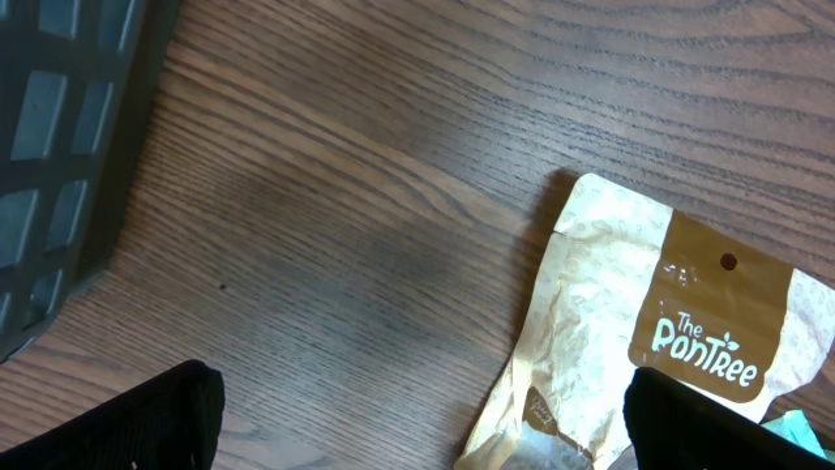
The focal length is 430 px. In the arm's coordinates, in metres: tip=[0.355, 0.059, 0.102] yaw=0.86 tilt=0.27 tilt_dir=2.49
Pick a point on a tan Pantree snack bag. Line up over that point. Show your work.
Tan Pantree snack bag: at (659, 295)
Where the gripper would land: (421, 263)
Error right in the picture ≈ 0.098 m
Error up in the picture ≈ -0.004 m
Picture right, in the arm's axes = (cos(yaw), sin(yaw)) = (cos(0.86), sin(0.86)) = (0.652, 0.758)
Picture up, in the arm's axes = (-sin(yaw), cos(yaw)) = (-0.758, 0.652)
Move = error right × picture right + error up × picture up = 0.098 × (0.652, 0.758) + (-0.004) × (-0.758, 0.652) = (0.067, 0.072) m
New position = tip + move = (0.355, 0.059) + (0.067, 0.072) = (0.422, 0.131) m
Distance to move = √(0.067² + 0.072²) = 0.098 m
Lined up to begin with (within 0.02 m)? 0.098 ≥ 0.02, so no
